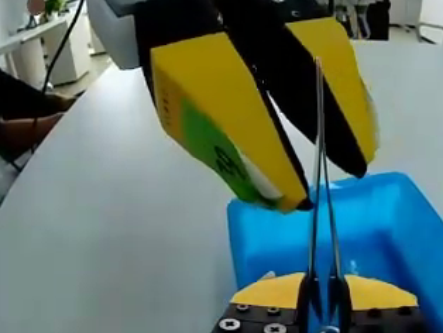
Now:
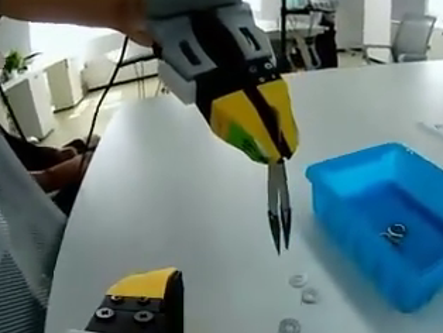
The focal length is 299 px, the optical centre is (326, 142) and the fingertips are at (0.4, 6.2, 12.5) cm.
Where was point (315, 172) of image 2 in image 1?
[235, 213]
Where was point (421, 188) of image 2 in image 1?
[418, 251]
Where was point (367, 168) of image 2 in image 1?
[350, 207]
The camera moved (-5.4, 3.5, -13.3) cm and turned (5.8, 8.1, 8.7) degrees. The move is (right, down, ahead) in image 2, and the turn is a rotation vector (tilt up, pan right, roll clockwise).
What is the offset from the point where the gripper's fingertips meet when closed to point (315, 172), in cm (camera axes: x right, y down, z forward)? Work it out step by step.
Same point in image 1: (235, 213)
Lens distortion: small
Corrected for the turn = (235, 213) rotated by (-5.8, -8.1, -8.7) degrees = (198, 268)
Shift in x = 198 - 315 = -117 px
Pixels from centre = 198 - 326 = -128 px
Depth = (focal length * move right - pixels from centre * move ahead) / shift = (299 * (-5.4) - (-128) * (-13.3)) / (-117) = (-1614.6 - 1702.4) / (-117) = -3317 / (-117) = 28.4 cm
Right of the camera = (x - centre x) * depth / focal length = (315 - 326) * 28.4 / 299 = -1.0 cm
Down from the camera = (y - centre y) * depth / focal length = (172 - 142) * 28.4 / 299 = 2.8 cm
From the fingertips = (right, down, depth) - fingertips = (-1.0, 2.8, 28.4) - (0.4, 6.2, 12.5) = (-1.4, -3.4, 15.9) cm
Between the fingers? no
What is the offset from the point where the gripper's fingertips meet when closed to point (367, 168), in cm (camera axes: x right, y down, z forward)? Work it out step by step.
Same point in image 1: (350, 207)
Lens distortion: small
Corrected for the turn = (350, 207) rotated by (-5.8, -8.1, -8.7) degrees = (320, 238)
Shift in y = 238 - 168 = 70 px
Pixels from centre = 238 - 142 = 96 px
Depth = (focal length * move down - pixels from centre * move ahead) / shift = (299 * 3.5 - 96 * (-13.3)) / 70 = (1046.5 - (-1276.8)) / 70 = 2323.3 / 70 = 33.2 cm
Right of the camera = (x - centre x) * depth / focal length = (367 - 326) * 33.2 / 299 = 4.6 cm
Down from the camera = (y - centre y) * depth / focal length = (168 - 142) * 33.2 / 299 = 2.9 cm
From the fingertips = (right, down, depth) - fingertips = (4.6, 2.9, 33.2) - (0.4, 6.2, 12.5) = (4.2, -3.3, 20.7) cm
Between the fingers? no
